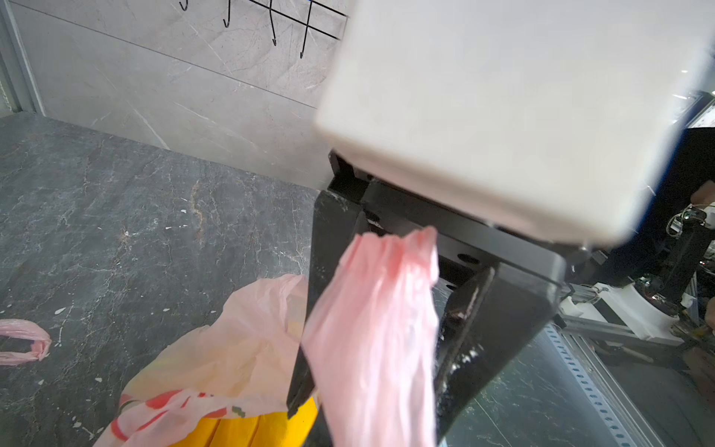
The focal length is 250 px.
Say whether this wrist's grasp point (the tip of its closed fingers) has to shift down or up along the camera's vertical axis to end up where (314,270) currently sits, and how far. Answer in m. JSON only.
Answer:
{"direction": "up", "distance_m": 0.031}

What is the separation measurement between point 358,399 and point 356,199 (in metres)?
0.056

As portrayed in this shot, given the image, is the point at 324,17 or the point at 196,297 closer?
the point at 196,297

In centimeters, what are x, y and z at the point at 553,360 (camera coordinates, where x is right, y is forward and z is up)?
(39.9, 50.6, -28.0)

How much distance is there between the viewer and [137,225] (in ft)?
1.362

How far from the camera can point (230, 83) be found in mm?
578

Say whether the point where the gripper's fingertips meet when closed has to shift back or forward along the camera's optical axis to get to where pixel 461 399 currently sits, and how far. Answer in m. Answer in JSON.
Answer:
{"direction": "back", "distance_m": 0.023}

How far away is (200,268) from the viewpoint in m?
0.397

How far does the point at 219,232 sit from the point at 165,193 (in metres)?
0.141

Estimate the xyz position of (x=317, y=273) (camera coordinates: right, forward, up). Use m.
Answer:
(-0.014, 0.092, -0.021)

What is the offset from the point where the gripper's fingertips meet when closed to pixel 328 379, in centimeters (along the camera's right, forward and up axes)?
(-0.6, -4.2, 1.7)

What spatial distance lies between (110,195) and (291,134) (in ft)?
1.238

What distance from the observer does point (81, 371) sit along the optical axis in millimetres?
265

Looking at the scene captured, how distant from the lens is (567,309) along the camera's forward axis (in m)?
0.631

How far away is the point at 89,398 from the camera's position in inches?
9.93

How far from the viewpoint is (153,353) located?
298mm

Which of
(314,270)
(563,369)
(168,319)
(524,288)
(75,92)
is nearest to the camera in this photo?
(524,288)

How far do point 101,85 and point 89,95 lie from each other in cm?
3.8

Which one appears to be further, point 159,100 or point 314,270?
point 159,100

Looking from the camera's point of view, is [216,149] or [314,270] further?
[216,149]

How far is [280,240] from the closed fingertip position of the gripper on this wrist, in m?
0.434

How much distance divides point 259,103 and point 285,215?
26.8 cm

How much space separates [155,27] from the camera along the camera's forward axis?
1.664ft

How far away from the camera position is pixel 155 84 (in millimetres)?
565

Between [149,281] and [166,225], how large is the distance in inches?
4.39

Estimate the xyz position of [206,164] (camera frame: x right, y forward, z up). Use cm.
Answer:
(-36.2, 60.0, 11.0)

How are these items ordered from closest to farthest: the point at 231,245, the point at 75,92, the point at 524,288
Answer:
1. the point at 524,288
2. the point at 231,245
3. the point at 75,92
